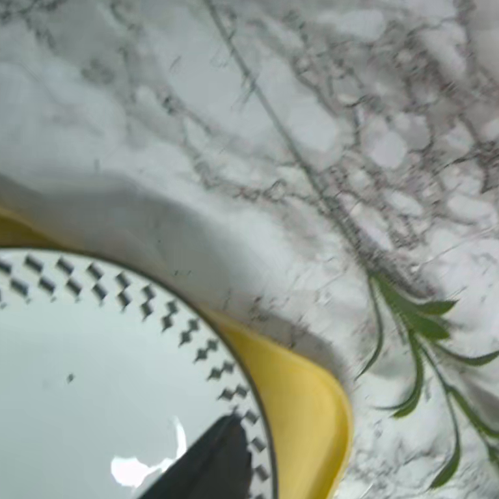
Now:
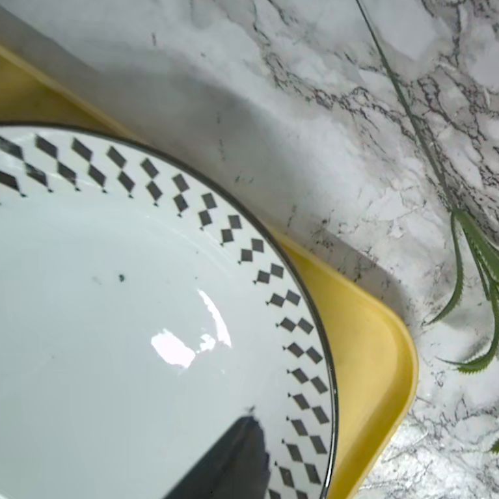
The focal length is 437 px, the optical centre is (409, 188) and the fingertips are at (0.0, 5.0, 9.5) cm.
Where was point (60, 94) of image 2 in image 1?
[13, 221]
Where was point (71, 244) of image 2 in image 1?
[21, 354]
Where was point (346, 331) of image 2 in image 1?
[284, 395]
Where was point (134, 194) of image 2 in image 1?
[81, 298]
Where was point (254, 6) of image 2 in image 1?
[183, 127]
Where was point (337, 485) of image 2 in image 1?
out of view
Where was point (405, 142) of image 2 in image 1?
[322, 221]
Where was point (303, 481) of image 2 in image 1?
out of view
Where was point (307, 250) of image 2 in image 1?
[243, 326]
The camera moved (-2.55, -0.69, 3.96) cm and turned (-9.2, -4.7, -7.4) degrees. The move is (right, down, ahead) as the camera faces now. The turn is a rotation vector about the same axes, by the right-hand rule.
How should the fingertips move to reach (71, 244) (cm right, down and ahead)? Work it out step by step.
Same point in image 1: (21, 354)
Lens distortion: small, but non-square pixels can throw off triangulation
Depth ~ 17.8 cm
Right of the camera ~ -13.9 cm
Down from the camera ~ 2.1 cm
Offset = (right, down, depth) - fingertips = (-13.9, 2.1, 17.8) - (0.0, 5.0, 9.5) = (-13.9, -2.9, 8.3) cm
Between the fingers? no
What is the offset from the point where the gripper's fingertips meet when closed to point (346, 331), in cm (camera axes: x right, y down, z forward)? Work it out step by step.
Same point in image 1: (284, 395)
Lens distortion: small
With the camera's turn undone = (284, 395) rotated by (9.2, 4.7, 7.4) degrees = (309, 298)
Disparity in x = 309 - 346 = -37 px
Pixels from centre = 309 - 409 = -100 px
Depth = (focal length * move right - pixels from centre * move ahead) / disparity = (437 * (-2.55) - (-100) * 3.96) / (-37) = (-1114.35 - (-396)) / (-37) = -718.35 / (-37) = 19.4 cm
Right of the camera ~ -2.8 cm
Down from the camera ~ 5.9 cm
Offset = (right, down, depth) - fingertips = (-2.8, 5.9, 19.4) - (0.0, 5.0, 9.5) = (-2.8, 0.9, 9.9) cm
Between the fingers? no
